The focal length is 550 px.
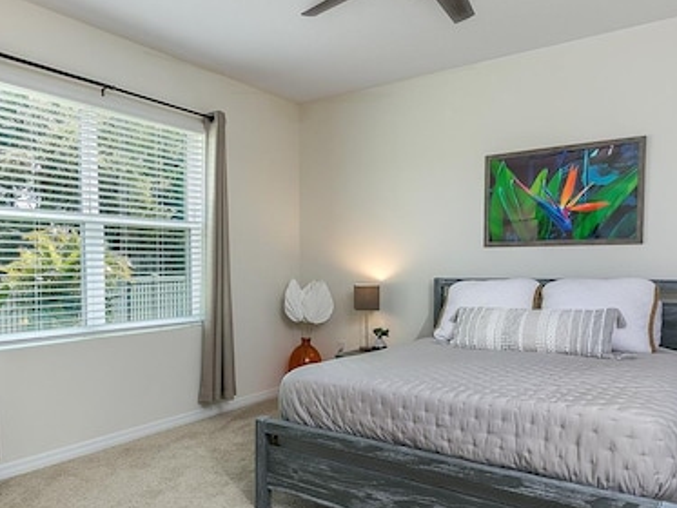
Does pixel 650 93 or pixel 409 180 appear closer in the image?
pixel 650 93

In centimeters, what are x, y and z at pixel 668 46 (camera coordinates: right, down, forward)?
(187, -119, 359)

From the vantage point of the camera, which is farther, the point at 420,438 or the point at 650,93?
the point at 650,93

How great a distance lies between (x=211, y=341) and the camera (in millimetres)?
3836

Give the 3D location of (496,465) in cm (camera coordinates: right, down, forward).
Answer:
(53, 73, 196)

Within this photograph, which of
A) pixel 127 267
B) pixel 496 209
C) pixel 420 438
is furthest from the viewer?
pixel 496 209

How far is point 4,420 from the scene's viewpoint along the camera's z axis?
8.71 feet

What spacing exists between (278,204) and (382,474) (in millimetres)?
2933

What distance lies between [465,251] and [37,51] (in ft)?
10.0

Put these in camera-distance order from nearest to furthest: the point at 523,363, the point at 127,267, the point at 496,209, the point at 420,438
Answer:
the point at 420,438, the point at 523,363, the point at 127,267, the point at 496,209

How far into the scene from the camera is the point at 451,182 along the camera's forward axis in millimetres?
4254

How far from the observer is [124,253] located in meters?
3.40

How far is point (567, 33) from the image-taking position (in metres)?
3.71

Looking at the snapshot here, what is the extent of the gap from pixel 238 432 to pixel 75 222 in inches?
67.1

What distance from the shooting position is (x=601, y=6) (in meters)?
3.35

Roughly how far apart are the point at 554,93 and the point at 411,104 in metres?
1.00

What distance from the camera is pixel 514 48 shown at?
153 inches

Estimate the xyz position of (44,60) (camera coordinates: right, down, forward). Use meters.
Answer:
(-1.63, -1.07, 2.92)

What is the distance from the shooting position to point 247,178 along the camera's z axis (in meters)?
4.35

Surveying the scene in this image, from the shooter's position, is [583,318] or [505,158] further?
[505,158]

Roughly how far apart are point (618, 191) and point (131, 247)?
3.05 m

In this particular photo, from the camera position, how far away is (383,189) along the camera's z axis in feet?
14.9

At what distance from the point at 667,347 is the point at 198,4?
3274 mm
